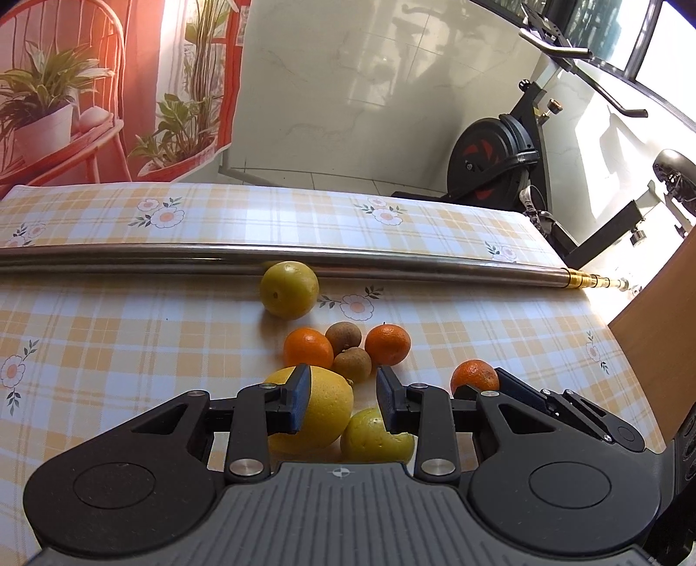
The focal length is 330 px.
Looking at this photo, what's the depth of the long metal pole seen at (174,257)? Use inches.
~10.0 inches.

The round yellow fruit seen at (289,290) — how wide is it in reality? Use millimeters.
~47 millimeters.

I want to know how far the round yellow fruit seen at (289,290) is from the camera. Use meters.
~0.242 meters.

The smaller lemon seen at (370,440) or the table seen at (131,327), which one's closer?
The smaller lemon.

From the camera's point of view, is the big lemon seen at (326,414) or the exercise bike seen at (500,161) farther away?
The exercise bike.

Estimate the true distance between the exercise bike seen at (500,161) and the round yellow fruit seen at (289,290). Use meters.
~1.099 meters.

